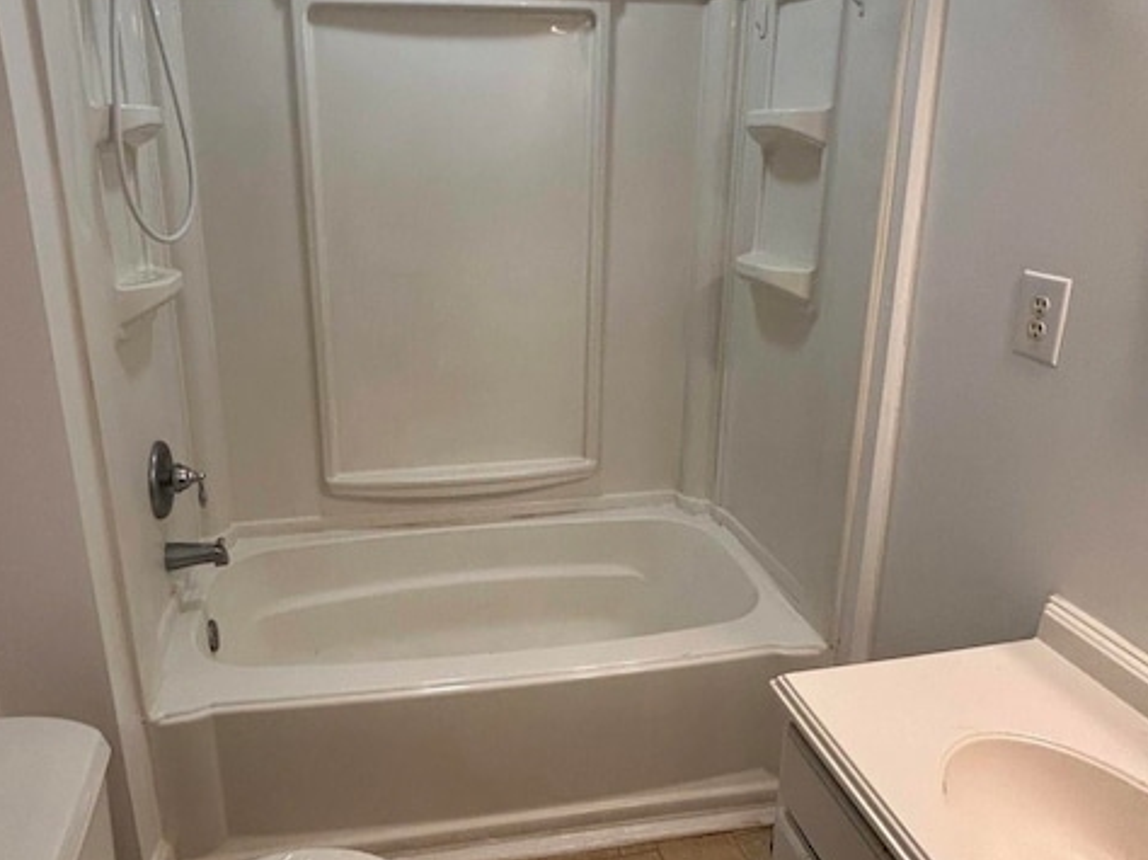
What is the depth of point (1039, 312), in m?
1.27
